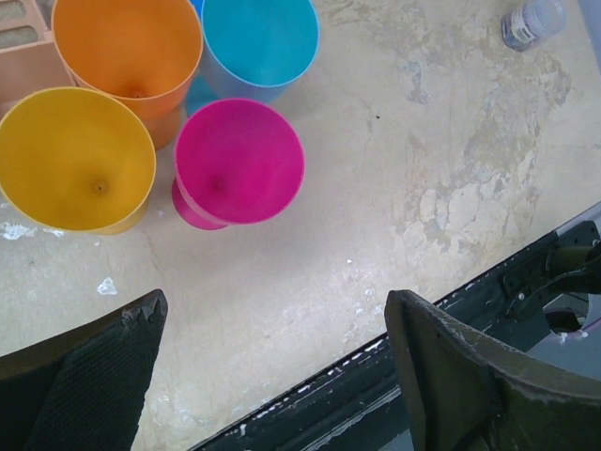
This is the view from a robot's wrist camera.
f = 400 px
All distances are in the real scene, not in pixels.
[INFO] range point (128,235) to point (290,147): 7.9 in
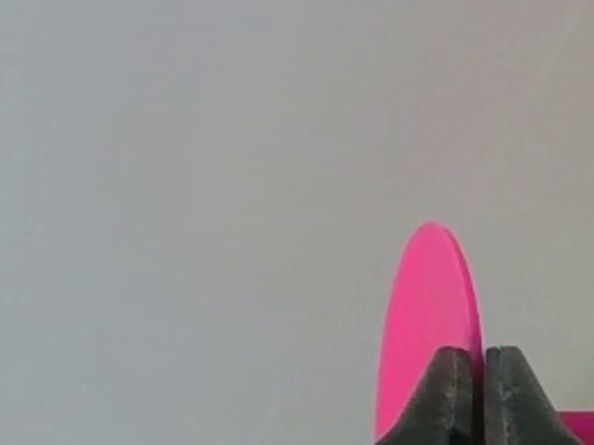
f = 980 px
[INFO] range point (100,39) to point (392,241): 6.0 in
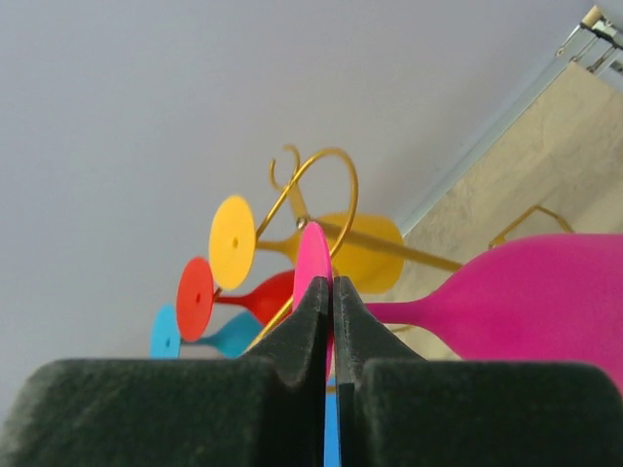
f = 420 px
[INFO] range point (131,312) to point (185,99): 15.1 in
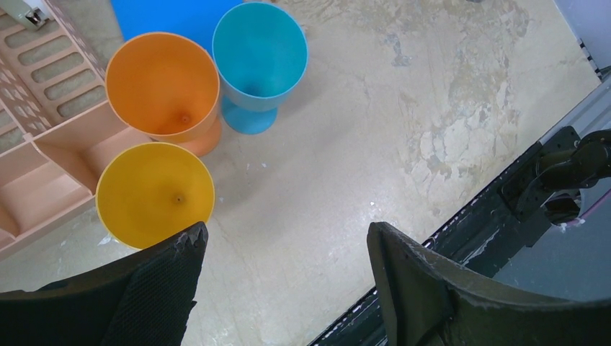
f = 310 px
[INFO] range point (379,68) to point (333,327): 15.0 in
